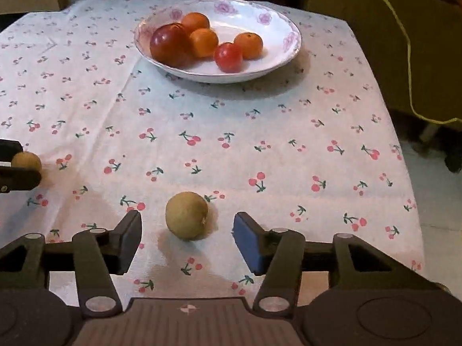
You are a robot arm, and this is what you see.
Prompt: which one is more distant the small orange at pixel column 203, row 39 or the small brown round fruit at pixel column 186, row 209
Response: the small orange

Prompt: Does the small brown round fruit at pixel column 186, row 209 measure wider than 1 centimetre across? Write 1 for yes and 0 for no.
Response: 1

Prompt: Need depth of the white floral plate at pixel column 230, row 18 from the camera. No need to be exact. Don't use digits.
Response: thirty-six centimetres

